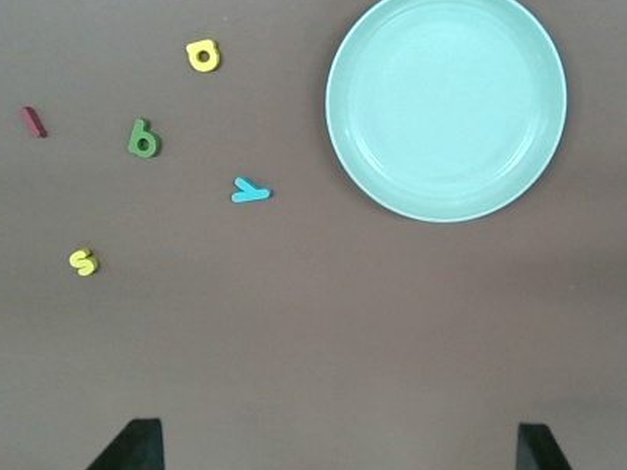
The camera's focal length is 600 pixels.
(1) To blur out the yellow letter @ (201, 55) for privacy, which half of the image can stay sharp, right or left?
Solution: right
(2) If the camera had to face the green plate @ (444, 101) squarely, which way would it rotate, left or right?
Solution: right
